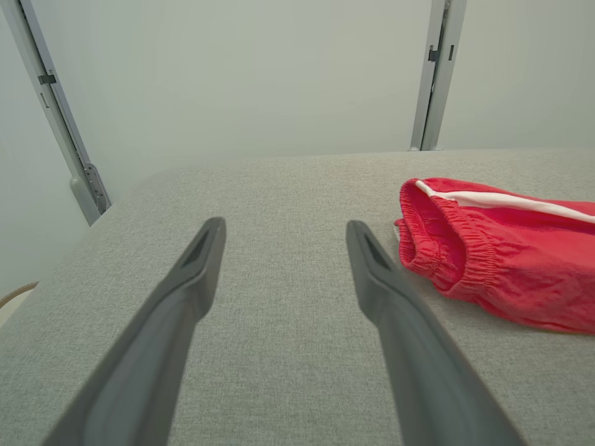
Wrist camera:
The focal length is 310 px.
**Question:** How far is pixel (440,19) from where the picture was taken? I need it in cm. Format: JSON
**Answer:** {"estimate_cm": 71.1}

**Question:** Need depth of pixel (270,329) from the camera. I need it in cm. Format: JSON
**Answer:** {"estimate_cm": 23.8}

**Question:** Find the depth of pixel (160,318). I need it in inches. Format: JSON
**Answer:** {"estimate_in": 2.6}

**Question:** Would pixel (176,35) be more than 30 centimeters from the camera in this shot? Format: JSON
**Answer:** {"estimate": true}

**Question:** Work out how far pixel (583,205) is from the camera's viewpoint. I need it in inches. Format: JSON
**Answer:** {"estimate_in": 11.2}

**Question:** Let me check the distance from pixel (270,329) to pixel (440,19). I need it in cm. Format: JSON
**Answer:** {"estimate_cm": 82.4}

